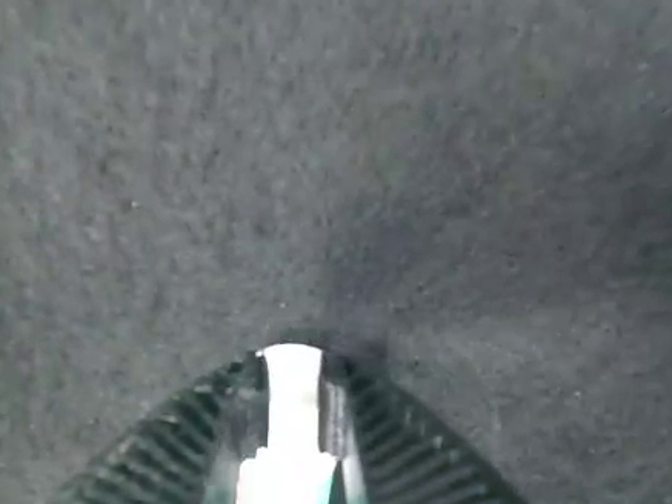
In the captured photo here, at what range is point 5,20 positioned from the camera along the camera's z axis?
109 mm

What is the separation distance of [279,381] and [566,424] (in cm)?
6.0

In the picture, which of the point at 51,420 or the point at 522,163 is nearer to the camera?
the point at 522,163

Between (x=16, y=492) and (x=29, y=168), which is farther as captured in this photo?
(x=16, y=492)

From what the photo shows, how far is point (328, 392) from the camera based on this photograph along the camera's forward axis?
0.406 ft

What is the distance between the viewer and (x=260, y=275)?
0.129 m

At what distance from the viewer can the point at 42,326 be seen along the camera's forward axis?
138 mm

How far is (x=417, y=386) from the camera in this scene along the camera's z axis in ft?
0.455

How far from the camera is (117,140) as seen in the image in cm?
11.7

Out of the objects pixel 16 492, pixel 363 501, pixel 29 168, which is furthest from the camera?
pixel 16 492

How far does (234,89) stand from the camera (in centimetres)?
11.2

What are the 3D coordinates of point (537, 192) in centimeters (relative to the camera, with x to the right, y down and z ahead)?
(3.3, -1.0, 11.7)

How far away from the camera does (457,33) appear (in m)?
0.105

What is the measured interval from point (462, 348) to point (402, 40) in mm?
59

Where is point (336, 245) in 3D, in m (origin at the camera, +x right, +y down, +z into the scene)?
(0.000, -0.001, 0.124)

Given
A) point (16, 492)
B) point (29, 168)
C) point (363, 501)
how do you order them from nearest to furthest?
point (363, 501) → point (29, 168) → point (16, 492)

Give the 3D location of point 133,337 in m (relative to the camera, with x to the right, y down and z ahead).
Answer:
(-0.041, 0.017, 0.138)

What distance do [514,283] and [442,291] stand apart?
1.3 cm

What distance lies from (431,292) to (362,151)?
0.030 m

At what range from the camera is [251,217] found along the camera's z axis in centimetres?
12.3

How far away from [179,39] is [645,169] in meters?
0.076

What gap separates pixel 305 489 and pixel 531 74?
0.087m

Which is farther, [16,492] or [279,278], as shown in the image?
[16,492]
